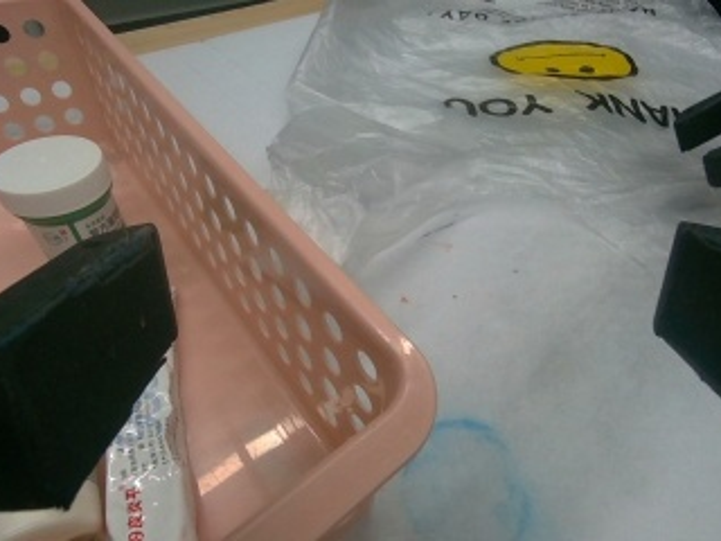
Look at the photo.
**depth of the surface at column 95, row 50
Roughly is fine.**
about 24 cm

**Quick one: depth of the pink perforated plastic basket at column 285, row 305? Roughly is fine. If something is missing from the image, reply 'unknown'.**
about 16 cm

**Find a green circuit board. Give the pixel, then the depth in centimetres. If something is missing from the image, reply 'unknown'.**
unknown

